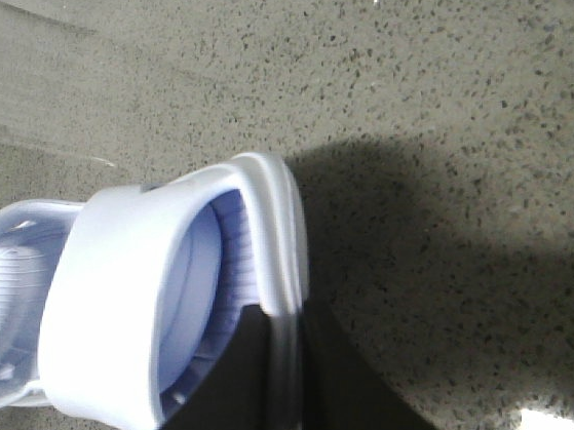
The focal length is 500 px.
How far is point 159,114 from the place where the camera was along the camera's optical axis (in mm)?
328

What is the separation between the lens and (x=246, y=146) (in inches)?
10.11

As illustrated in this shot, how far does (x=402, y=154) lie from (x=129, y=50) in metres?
0.265

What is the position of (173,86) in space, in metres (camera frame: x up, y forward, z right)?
(0.082, 0.321, -0.073)

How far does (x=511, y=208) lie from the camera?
0.157 m

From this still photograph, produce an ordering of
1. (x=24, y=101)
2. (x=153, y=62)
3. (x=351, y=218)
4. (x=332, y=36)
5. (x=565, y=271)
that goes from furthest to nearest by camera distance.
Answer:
1. (x=24, y=101)
2. (x=153, y=62)
3. (x=332, y=36)
4. (x=351, y=218)
5. (x=565, y=271)

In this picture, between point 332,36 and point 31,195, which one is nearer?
point 332,36

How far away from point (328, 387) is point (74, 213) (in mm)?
181

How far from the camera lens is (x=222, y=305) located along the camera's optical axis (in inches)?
6.66

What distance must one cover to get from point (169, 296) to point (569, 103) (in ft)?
0.442

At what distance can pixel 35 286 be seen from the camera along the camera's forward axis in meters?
0.240

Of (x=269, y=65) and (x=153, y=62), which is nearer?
(x=269, y=65)

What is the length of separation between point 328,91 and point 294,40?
0.040m

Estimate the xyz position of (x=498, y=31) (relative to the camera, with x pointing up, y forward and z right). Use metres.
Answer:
(0.061, 0.168, 0.071)

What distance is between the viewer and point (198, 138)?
0.291 metres

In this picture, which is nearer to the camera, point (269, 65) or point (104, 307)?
point (104, 307)

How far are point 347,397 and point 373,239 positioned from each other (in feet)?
0.390

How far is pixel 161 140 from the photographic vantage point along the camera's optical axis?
321 millimetres

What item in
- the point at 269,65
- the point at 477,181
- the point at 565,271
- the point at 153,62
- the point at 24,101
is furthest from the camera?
the point at 24,101

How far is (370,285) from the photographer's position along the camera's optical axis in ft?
0.623

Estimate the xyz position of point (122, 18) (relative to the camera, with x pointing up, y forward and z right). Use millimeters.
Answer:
(153, 393, -128)

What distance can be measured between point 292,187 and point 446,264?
0.231 ft

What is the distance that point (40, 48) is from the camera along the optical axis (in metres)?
0.535
